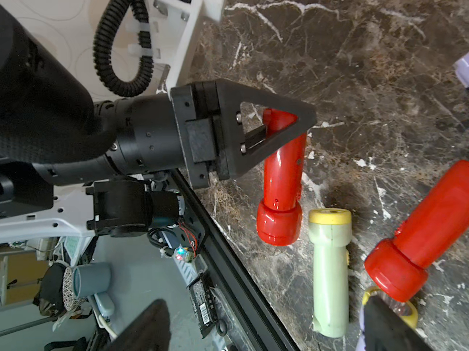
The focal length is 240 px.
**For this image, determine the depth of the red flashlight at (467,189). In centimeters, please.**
About 18.7 cm

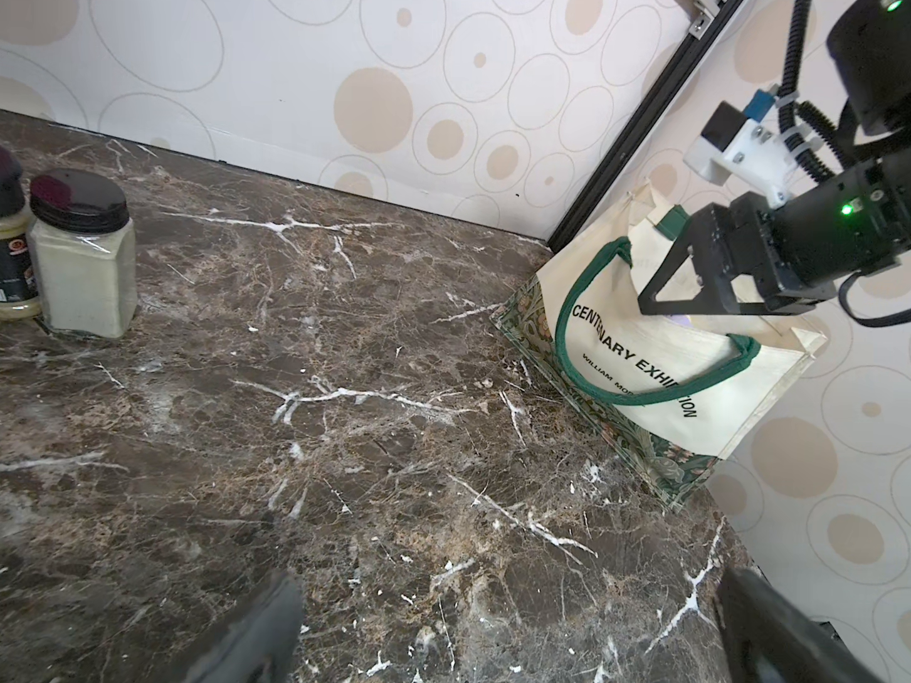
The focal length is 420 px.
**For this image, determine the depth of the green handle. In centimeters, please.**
About 39.6 cm

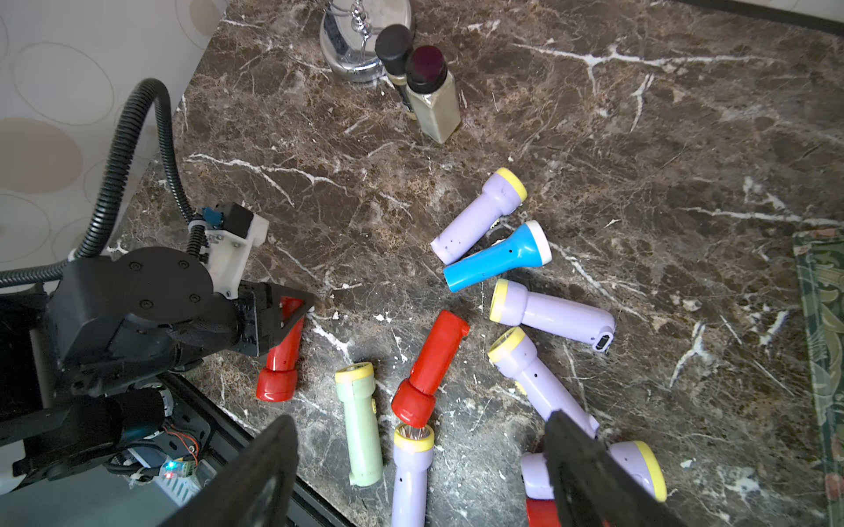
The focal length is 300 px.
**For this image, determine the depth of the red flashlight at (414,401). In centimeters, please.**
About 32.0 cm

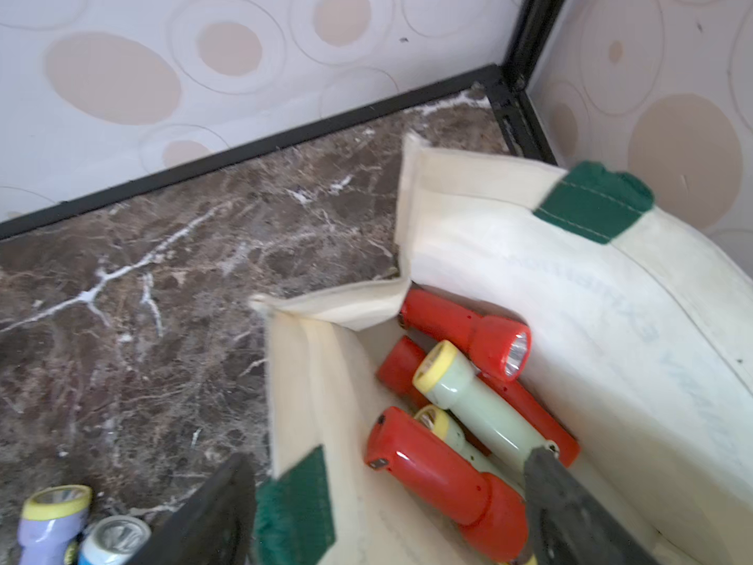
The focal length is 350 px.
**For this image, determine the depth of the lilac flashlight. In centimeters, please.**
About 30.8 cm

